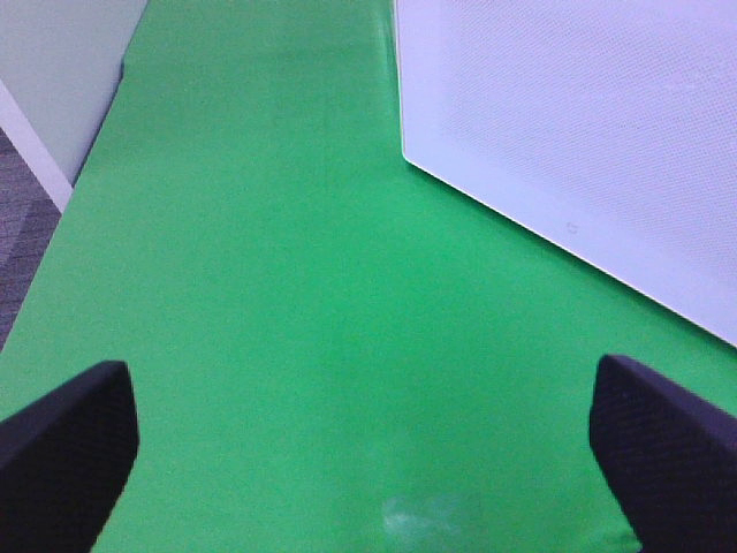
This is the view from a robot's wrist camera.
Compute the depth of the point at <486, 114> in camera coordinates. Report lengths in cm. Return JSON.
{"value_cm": 40.9}

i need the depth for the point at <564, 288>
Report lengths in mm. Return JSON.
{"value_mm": 446}

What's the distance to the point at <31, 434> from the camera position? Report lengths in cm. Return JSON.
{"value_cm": 8.7}

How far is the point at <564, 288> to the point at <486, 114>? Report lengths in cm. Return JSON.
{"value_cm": 14.9}

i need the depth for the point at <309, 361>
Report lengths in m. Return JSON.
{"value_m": 0.427}

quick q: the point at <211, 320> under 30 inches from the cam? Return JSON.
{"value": true}

